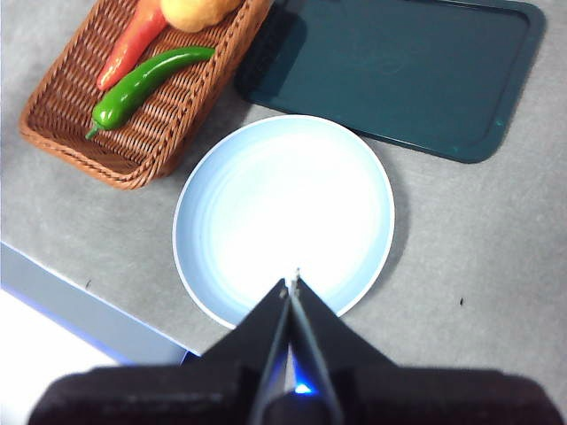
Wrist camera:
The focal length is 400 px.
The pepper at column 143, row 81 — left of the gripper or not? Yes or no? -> yes
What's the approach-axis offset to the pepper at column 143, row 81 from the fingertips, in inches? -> 13.4
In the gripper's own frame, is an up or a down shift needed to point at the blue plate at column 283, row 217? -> down
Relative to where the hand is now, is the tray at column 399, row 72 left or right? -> right
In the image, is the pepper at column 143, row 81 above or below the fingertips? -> above
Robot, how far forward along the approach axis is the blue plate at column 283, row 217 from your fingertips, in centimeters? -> 23.5
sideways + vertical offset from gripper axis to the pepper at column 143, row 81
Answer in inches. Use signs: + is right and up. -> [-6.1, 1.8]
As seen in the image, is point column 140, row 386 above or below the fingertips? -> below
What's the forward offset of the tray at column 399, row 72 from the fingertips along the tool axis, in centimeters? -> 29.1
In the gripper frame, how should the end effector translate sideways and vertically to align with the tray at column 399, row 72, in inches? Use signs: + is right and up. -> [4.0, 2.3]
